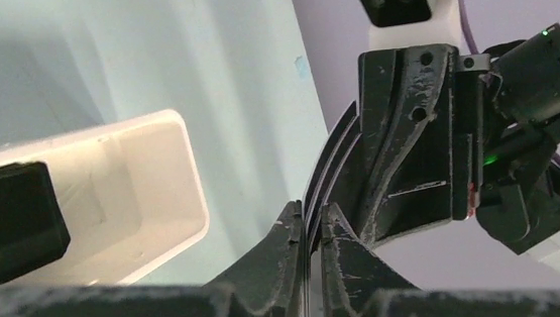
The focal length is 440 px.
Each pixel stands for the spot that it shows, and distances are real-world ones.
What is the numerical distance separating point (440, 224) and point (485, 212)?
3.95 inches

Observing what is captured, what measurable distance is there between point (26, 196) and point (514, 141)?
31.4cm

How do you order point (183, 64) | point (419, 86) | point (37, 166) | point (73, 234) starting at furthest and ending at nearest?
point (183, 64) > point (73, 234) > point (37, 166) > point (419, 86)

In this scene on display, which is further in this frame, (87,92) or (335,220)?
(87,92)

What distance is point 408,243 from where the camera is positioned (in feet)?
2.658

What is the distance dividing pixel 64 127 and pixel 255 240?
0.830 ft

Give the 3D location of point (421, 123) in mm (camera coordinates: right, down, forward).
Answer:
(73, -18, 219)

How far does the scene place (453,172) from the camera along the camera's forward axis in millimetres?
237

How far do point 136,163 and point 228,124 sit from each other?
153 millimetres

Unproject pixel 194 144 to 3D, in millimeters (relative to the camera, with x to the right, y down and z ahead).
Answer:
(-82, -13, 431)

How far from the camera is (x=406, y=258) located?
82.7cm

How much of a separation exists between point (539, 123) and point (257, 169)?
1.045 feet

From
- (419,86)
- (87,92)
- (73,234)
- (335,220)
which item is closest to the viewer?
(335,220)

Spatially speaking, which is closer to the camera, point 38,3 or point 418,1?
point 418,1

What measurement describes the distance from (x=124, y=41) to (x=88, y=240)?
16.3 cm

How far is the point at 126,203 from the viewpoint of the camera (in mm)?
347

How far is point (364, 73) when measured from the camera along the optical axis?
0.252m

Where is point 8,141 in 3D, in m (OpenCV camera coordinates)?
(-0.166, -0.010, 0.280)

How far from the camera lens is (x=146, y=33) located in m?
0.393

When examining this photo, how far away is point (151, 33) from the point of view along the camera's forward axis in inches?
15.65

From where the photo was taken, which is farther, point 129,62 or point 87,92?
point 129,62

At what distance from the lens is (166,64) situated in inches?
16.15

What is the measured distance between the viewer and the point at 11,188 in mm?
243
